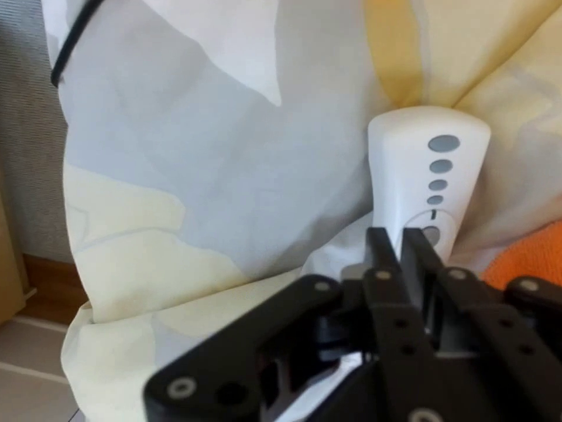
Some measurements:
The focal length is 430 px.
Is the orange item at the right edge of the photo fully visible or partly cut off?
The orange item is partly cut off by the edge of the photo.
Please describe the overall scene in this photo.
A white remote control with grey buttons rests on rumpled bedding patterned in grey, yellow and cream. A black mechanical gripper reaches in from the bottom of the view, and part of an orange item is visible on the right. Some of the floor can be seen along the left side.
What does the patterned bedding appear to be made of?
Soft woven fabric
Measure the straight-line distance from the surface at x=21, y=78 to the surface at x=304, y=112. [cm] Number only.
112.1
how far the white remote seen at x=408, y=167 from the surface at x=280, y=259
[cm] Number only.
11.8
